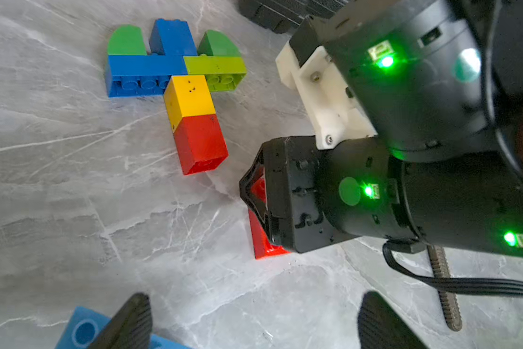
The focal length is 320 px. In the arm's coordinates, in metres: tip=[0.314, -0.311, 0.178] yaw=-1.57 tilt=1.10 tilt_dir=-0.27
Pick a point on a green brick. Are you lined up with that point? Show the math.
Green brick: at (126, 42)
Spot straight below the gripper: (143, 331)
Offset right in the picture ≈ -0.057 m
Offset up in the picture ≈ 0.197 m
Picture right, in the arm's axes = (cos(yaw), sin(yaw)) = (cos(-1.57), sin(-1.57)) = (0.001, -1.000)
Picture up, in the arm's axes = (-sin(yaw), cos(yaw)) = (1.000, 0.001)
Move = offset right × picture right + offset up × picture up = -0.057 × (0.001, -1.000) + 0.197 × (1.000, 0.001) = (0.197, 0.057) m
Goal = tip + move = (0.314, -0.311) + (0.197, 0.057) = (0.511, -0.254) m
Distance to move = √(0.197² + 0.057²) = 0.205 m
Lined up (within 0.02 m)? 0.205 ≥ 0.02, so no
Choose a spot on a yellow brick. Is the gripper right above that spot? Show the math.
Yellow brick: at (189, 102)
Spot straight below the gripper: (143, 331)
Offset right in the picture ≈ 0.003 m
Offset up in the picture ≈ 0.159 m
Picture right, in the arm's axes = (cos(yaw), sin(yaw)) = (cos(-1.57), sin(-1.57)) = (0.001, -1.000)
Picture up, in the arm's axes = (-sin(yaw), cos(yaw)) = (1.000, 0.001)
Move = offset right × picture right + offset up × picture up = 0.003 × (0.001, -1.000) + 0.159 × (1.000, 0.001) = (0.159, -0.003) m
Goal = tip + move = (0.314, -0.311) + (0.159, -0.003) = (0.473, -0.314) m
Distance to move = √(0.159² + (-0.003)²) = 0.159 m
Lined up (within 0.02 m)? 0.159 ≥ 0.02, so no
